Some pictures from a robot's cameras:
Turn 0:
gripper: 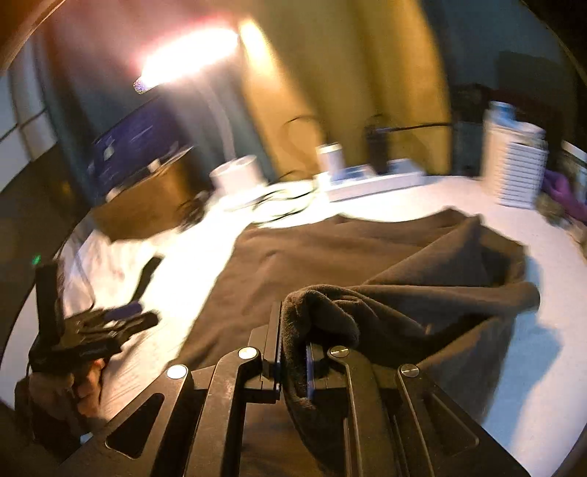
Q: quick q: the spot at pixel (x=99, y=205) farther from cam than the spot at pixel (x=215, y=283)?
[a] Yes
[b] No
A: [a] Yes
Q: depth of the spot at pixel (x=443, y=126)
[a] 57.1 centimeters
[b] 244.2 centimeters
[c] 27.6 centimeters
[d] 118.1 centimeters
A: [c] 27.6 centimeters
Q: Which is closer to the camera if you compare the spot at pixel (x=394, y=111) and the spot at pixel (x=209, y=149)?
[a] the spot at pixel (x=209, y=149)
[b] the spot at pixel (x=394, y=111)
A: [b] the spot at pixel (x=394, y=111)
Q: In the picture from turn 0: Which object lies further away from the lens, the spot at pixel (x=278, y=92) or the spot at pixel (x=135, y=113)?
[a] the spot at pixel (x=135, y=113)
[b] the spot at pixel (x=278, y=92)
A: [a] the spot at pixel (x=135, y=113)
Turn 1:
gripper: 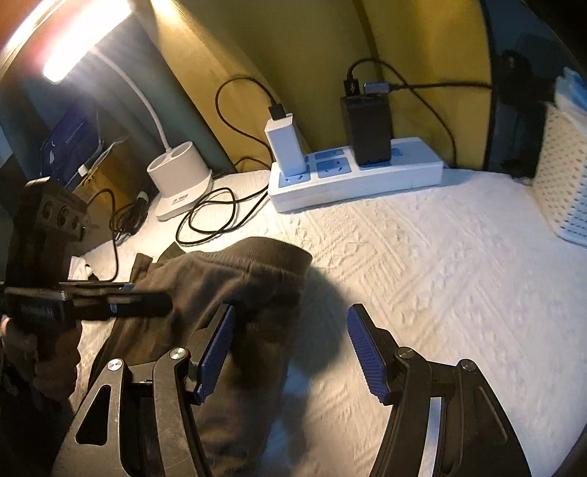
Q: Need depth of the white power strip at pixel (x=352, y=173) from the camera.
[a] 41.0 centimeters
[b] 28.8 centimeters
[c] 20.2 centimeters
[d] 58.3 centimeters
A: [c] 20.2 centimeters
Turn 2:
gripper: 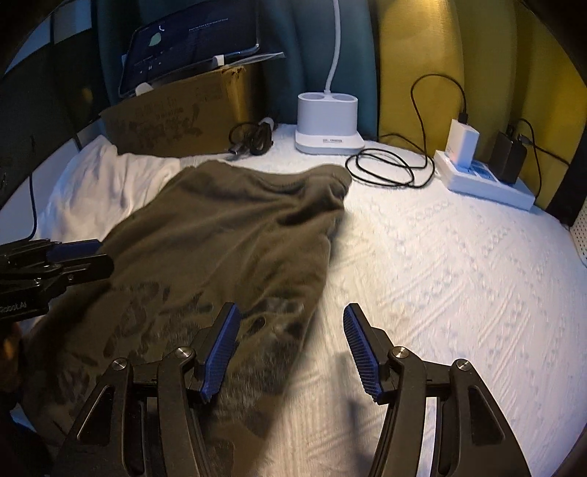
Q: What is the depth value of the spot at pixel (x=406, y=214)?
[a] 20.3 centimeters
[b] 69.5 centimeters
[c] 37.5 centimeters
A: [a] 20.3 centimeters
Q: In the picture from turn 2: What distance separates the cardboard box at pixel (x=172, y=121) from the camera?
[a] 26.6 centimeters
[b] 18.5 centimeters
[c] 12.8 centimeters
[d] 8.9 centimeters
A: [a] 26.6 centimeters
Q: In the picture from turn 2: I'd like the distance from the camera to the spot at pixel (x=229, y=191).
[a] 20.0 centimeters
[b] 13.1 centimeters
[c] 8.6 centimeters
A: [a] 20.0 centimeters
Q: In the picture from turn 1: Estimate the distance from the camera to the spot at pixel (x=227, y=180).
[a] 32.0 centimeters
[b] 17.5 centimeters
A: [a] 32.0 centimeters
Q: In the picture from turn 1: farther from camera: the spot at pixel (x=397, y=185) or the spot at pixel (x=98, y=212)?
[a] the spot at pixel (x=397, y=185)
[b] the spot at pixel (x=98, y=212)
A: [b] the spot at pixel (x=98, y=212)
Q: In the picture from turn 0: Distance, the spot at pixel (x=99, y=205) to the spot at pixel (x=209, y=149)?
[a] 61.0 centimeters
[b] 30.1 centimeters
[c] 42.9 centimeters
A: [b] 30.1 centimeters
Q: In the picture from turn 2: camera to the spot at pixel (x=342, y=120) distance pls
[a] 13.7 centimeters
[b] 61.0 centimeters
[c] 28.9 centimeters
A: [c] 28.9 centimeters
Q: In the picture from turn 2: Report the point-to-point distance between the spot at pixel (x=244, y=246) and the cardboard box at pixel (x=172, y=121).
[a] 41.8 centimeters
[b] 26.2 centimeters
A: [b] 26.2 centimeters
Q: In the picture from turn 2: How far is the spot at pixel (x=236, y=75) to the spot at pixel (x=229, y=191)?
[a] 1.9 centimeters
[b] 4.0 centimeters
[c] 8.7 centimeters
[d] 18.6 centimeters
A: [d] 18.6 centimeters
